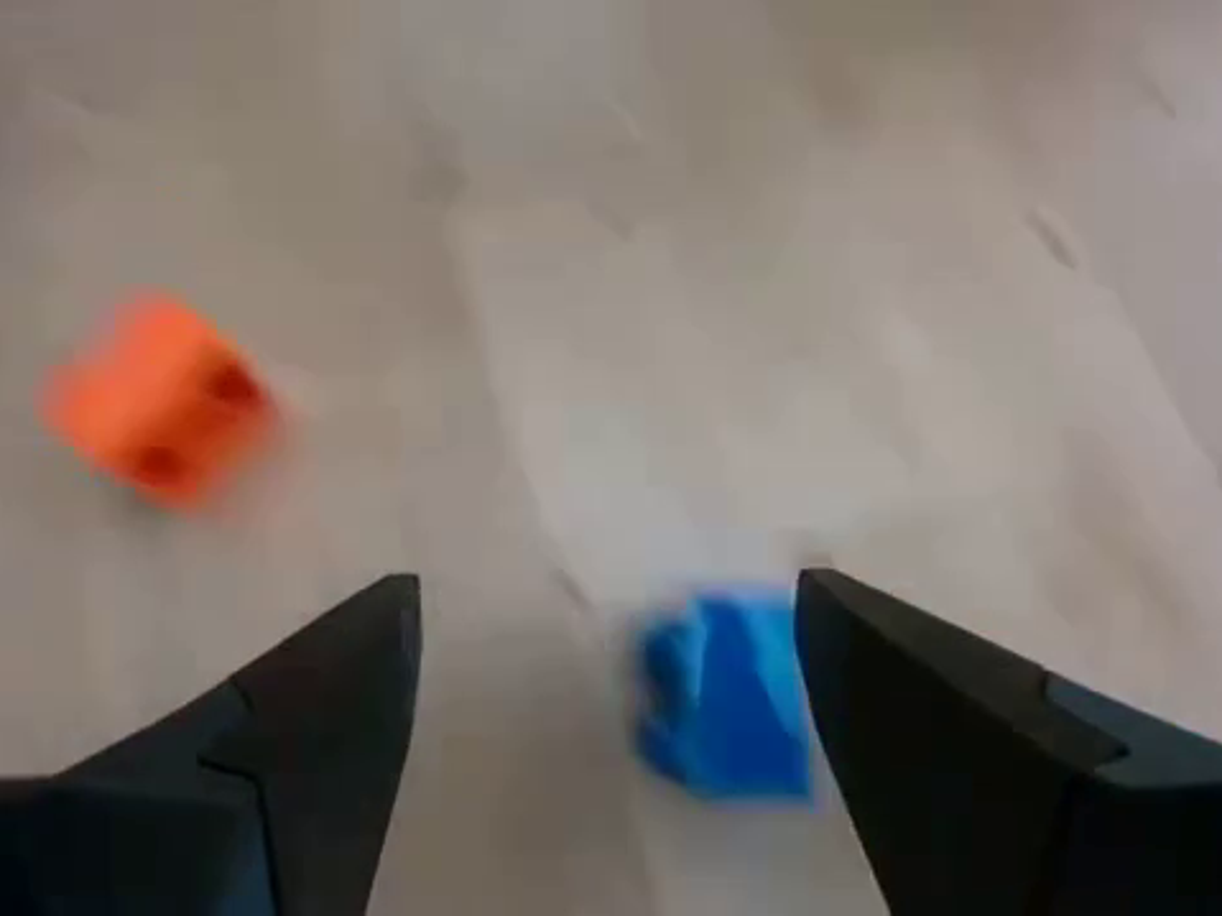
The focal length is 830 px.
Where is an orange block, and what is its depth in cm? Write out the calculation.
Position in the image: (156, 406)
Endpoints: (101, 465), (226, 341)
Apparent span = sqrt((226 - 101)**2 + (465 - 341)**2) = 176 px
Real span ~ 3.0 cm
Distance = focal length * real span / apparent span = 830 * 3.0 / 176 = 14.1 cm
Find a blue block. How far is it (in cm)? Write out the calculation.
Position in the image: (723, 741)
Endpoints: (724, 590), (724, 797)
Apparent span = 797 - 590 = 207 px
Real span ~ 3.1 cm
Distance = focal length * real span / apparent span = 830 * 3.1 / 207 = 12.4 cm
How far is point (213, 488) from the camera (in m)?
0.17
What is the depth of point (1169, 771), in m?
0.06
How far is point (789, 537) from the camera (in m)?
0.17
